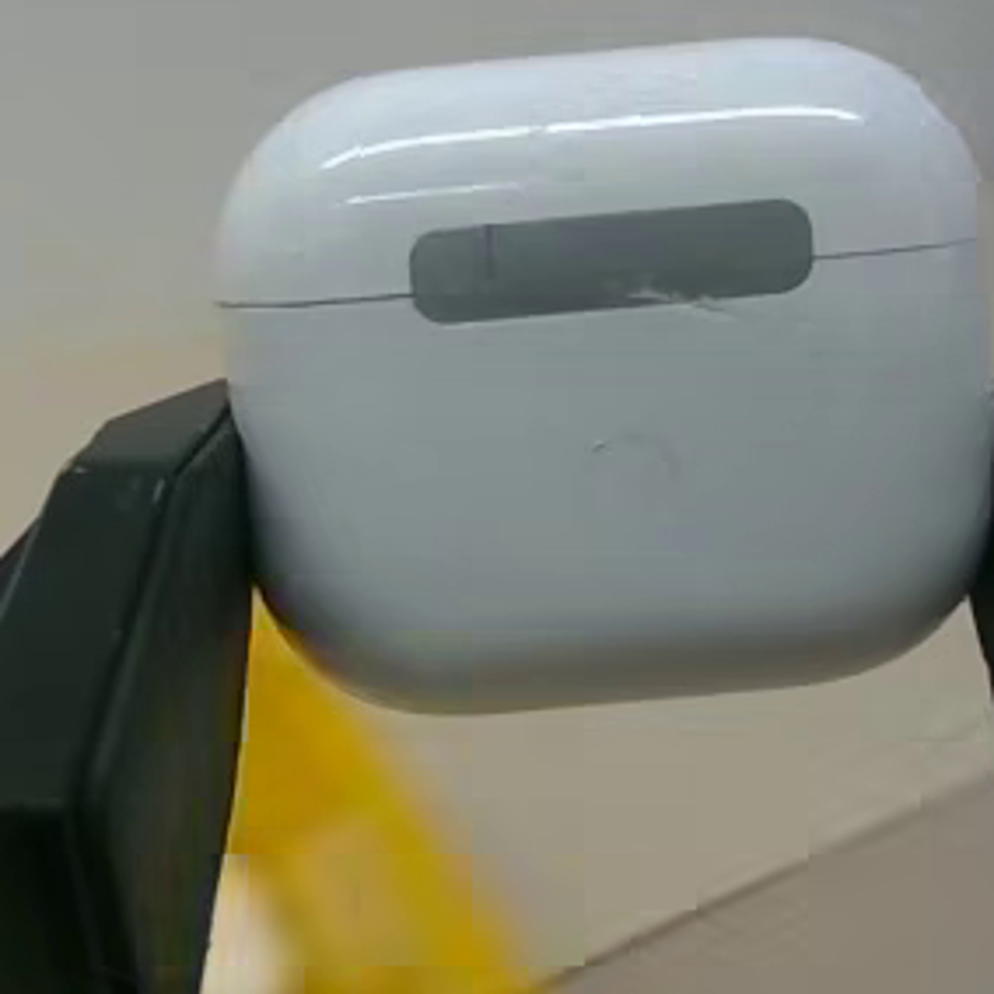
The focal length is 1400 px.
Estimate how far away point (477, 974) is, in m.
0.221
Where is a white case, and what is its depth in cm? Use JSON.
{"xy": [603, 365], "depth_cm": 8.4}
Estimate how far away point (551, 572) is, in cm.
8.7
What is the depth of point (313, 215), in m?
0.083
